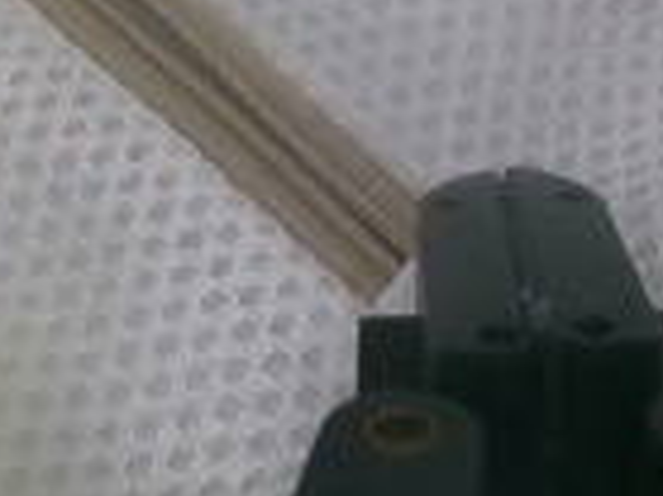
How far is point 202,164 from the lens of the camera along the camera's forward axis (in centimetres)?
10.4

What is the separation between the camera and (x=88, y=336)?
9.6 cm

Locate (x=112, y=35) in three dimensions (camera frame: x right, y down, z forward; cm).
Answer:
(-2.5, -2.5, 12.2)

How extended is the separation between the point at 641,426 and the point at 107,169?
5.8 cm

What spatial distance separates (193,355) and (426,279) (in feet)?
0.080

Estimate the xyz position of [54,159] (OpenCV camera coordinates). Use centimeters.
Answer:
(-2.7, -0.9, 10.4)

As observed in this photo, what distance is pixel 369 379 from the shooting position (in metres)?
0.079

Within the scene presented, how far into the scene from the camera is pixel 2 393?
9.4cm

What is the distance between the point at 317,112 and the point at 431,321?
1.56 inches

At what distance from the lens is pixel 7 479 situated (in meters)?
0.091

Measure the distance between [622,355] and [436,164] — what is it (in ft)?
0.123

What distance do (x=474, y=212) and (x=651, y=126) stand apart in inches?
0.90

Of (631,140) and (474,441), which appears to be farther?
(631,140)

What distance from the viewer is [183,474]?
9.0 cm

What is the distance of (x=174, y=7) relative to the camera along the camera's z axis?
123 millimetres

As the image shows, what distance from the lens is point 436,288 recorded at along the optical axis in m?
0.080

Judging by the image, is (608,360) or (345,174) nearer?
(608,360)

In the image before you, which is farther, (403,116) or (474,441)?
(403,116)

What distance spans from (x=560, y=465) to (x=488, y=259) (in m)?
0.018

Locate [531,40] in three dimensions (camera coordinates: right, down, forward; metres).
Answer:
(0.022, -0.023, 0.112)

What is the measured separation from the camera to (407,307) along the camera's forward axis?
0.094m
